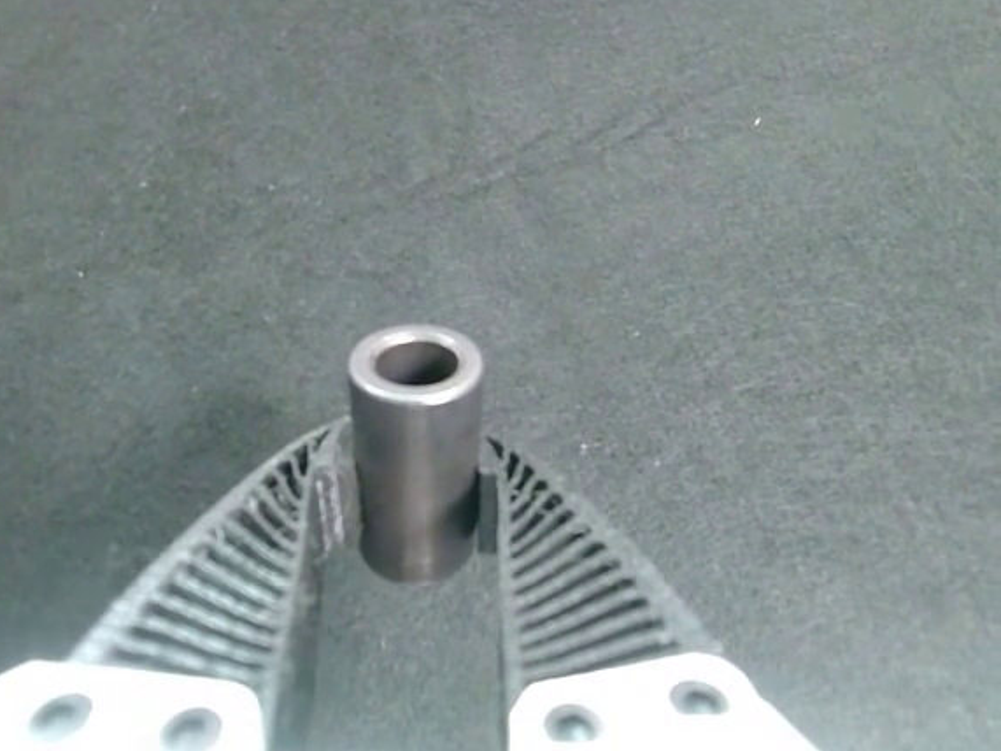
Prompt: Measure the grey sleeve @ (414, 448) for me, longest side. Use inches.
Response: 1.6 in

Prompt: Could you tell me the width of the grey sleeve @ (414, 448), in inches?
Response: 0.7 in

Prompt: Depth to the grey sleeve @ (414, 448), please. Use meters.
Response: 0.114 m

